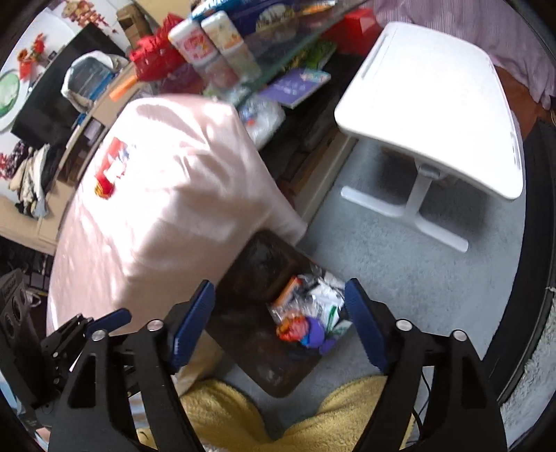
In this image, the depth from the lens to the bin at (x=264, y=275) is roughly forty-three centimetres.
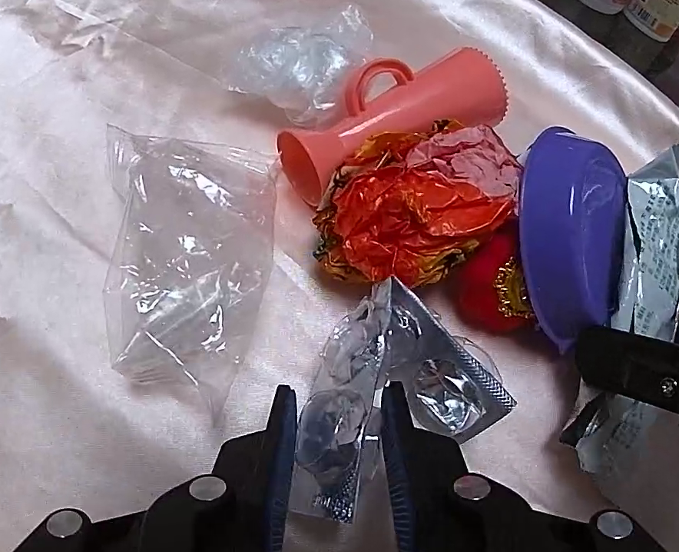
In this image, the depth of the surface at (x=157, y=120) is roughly eighteen centimetres.
